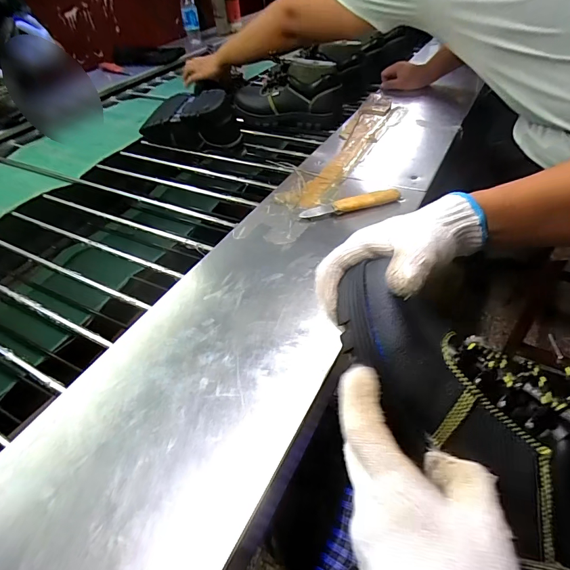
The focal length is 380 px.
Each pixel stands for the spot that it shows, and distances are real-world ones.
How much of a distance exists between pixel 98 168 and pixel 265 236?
1.739 feet

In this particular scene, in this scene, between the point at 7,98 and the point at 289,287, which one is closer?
the point at 289,287

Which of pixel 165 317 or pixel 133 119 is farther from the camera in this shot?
pixel 133 119

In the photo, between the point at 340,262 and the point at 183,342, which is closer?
the point at 340,262

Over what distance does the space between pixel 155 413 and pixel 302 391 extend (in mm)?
144

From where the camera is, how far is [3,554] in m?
0.290

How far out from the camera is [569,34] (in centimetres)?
55.6

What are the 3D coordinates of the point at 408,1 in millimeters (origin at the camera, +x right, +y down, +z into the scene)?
(210, -481, 646)

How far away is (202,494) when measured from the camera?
1.030ft

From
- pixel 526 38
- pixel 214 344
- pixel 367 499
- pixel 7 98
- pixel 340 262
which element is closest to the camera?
pixel 367 499

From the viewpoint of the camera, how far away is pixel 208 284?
49.6cm

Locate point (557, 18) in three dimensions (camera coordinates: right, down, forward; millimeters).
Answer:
(395, -386, 551)

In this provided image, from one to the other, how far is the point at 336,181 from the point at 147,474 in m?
0.516

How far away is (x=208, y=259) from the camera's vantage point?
52.7 centimetres

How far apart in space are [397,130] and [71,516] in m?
0.814

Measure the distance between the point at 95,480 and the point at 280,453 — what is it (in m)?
0.160

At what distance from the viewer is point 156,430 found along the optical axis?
355mm

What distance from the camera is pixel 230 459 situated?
0.330 meters

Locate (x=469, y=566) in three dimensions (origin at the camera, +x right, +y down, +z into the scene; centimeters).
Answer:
(9.3, 14.2, 19.2)

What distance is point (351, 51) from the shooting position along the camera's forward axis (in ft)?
3.105

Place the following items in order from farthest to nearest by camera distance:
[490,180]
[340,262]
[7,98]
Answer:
1. [7,98]
2. [490,180]
3. [340,262]

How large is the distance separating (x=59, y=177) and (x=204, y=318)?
631 mm

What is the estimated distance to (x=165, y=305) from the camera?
47.7 cm
